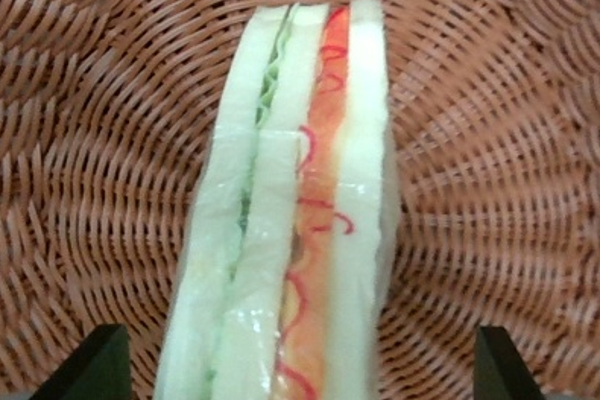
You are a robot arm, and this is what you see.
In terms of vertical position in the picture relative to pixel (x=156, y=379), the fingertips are further up.
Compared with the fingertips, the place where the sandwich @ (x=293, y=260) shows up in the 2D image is higher.
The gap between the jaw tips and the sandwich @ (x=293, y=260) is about 3.3 cm.
